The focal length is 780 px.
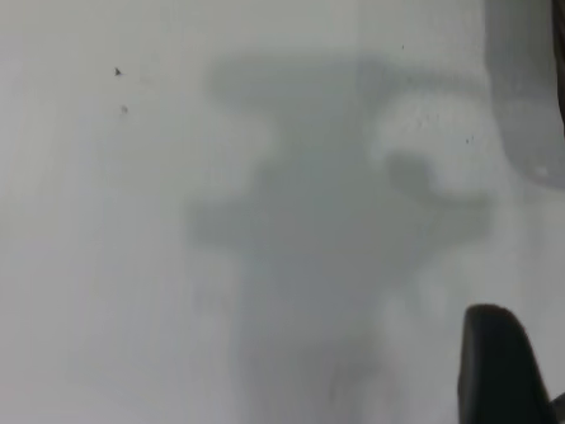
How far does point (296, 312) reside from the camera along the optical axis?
0.440 m

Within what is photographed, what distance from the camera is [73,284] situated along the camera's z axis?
0.448m

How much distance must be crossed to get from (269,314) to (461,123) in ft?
0.494

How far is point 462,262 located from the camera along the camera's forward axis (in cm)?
42.9

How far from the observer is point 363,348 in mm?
440

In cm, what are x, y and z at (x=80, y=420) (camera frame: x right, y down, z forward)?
(-11.4, 11.9, 45.9)

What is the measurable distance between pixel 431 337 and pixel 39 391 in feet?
0.734

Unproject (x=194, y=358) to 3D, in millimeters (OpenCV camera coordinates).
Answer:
(-49, 83, 449)

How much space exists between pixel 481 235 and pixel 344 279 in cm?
8.0

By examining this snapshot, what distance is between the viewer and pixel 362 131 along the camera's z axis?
42.2 centimetres

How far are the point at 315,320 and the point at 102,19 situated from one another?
202 millimetres

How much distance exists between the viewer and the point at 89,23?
0.425 metres

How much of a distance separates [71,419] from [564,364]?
280 mm

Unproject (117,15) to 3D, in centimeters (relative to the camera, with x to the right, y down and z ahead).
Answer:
(-8.8, -10.6, 42.3)

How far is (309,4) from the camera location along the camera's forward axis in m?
0.415

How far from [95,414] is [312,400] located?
12.4 centimetres

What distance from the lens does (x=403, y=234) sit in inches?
16.89

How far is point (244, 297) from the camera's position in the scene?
0.441 meters
